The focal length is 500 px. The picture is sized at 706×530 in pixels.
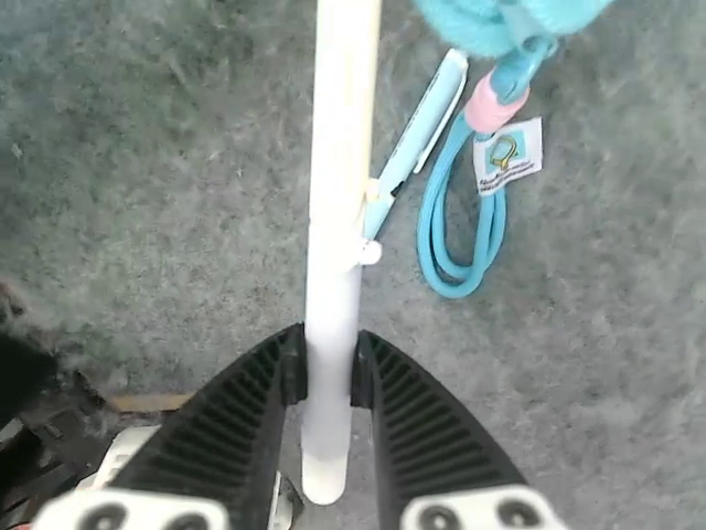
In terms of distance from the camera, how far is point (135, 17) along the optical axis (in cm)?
19.3

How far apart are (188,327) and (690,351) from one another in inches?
9.89

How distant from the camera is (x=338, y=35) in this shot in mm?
100

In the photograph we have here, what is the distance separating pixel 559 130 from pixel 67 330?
0.790ft

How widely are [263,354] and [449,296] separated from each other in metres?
0.133

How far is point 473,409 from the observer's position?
0.849 ft

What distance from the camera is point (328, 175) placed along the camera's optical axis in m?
0.111

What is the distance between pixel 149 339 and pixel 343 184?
0.552 feet

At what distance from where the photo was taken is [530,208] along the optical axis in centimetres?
22.7

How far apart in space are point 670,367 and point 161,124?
0.886 feet

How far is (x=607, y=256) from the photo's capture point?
0.775 feet

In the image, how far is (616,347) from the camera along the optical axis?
252 millimetres

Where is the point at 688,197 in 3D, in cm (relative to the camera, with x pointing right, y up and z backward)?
(14.9, 3.1, -22.9)

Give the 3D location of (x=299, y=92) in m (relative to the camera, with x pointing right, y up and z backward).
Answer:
(-0.026, 0.071, -0.205)

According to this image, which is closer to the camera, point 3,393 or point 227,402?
point 227,402

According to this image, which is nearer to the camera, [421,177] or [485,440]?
[485,440]

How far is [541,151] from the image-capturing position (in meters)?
0.218

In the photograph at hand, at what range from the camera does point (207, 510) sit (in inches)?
2.90

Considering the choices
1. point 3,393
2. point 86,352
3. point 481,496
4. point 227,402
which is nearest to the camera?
point 481,496

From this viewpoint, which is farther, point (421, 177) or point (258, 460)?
point (421, 177)

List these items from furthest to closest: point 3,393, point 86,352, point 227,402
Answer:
point 86,352 > point 3,393 > point 227,402

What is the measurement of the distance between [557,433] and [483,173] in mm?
148

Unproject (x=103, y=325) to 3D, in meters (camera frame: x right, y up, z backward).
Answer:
(-0.122, -0.028, -0.233)
